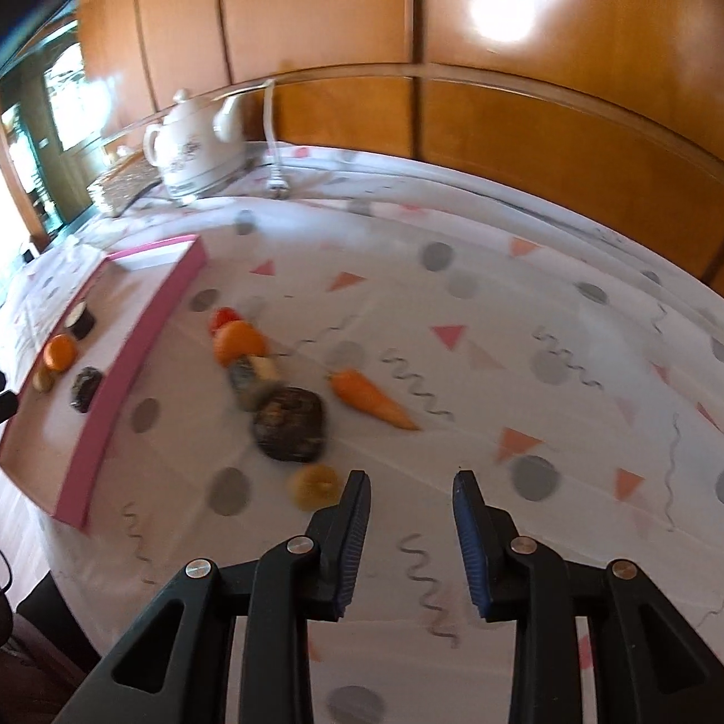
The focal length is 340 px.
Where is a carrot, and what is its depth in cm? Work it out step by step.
Position in the image: (351, 385)
Edge pixels: (335, 373), (401, 428)
Size in pixels = sqrt((401 - 335)^2 + (428 - 373)^2) = 86 px
Physical size ≈ 5.4 cm
Depth = focal length * physical size / size in pixels = 340 * 5.4 / 86 = 21.3 cm
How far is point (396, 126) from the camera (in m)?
0.341
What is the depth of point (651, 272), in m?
0.285
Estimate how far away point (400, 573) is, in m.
0.165
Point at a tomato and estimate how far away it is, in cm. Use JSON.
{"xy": [224, 315], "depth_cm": 22.7}
